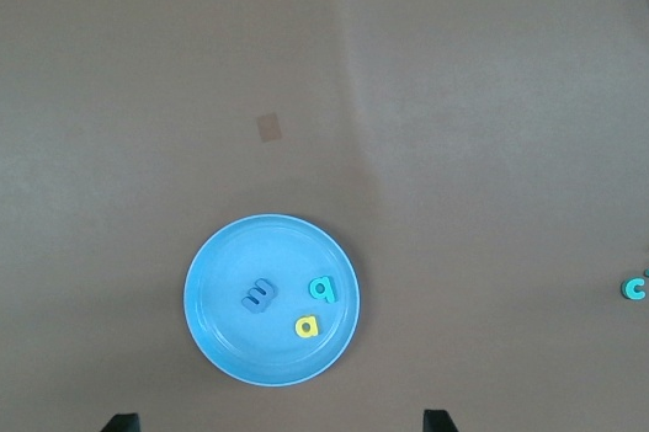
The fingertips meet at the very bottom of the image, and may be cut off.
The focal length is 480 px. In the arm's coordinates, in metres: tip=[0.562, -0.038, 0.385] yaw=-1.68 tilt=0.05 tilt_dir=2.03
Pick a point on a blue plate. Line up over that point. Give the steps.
Blue plate: at (270, 287)
Spot straight below the gripper: (318, 256)
Error right in the picture ~ -0.056 m
Error up in the picture ~ -0.035 m
Picture right, in the arm's axes = (cos(yaw), sin(yaw)) = (cos(-1.68), sin(-1.68)) = (-0.109, -0.994)
Picture up, in the arm's axes = (-sin(yaw), cos(yaw)) = (0.994, -0.109)
Move = error right * picture right + error up * picture up = -0.056 * (-0.109, -0.994) + (-0.035) * (0.994, -0.109) = (-0.029, 0.059) m
Target = tip + move = (0.562, -0.038) + (-0.029, 0.059) = (0.533, 0.021) m
Distance to move = sqrt((-0.029)**2 + 0.059**2) = 0.066 m
Lined up to begin with (within 0.02 m)? 0.066 >= 0.02, so no
